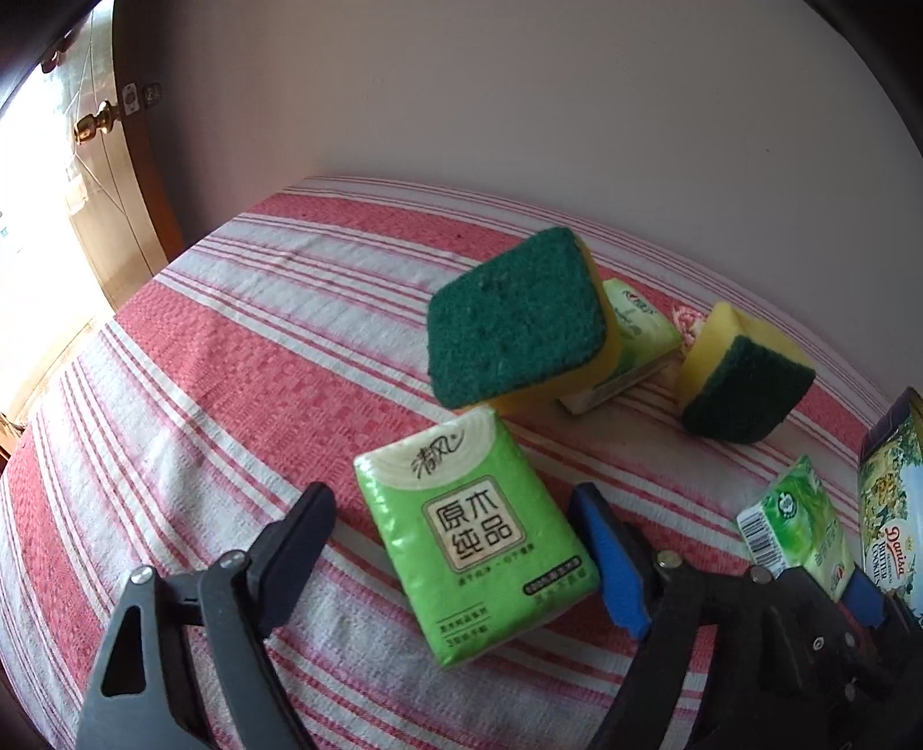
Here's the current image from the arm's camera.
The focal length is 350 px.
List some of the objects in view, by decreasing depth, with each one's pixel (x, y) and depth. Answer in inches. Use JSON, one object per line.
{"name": "green tissue packet", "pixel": [649, 340], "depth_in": 5.4}
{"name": "green and yellow sponge", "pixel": [535, 321], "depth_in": 4.2}
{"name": "green tissue packet", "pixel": [482, 554], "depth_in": 3.4}

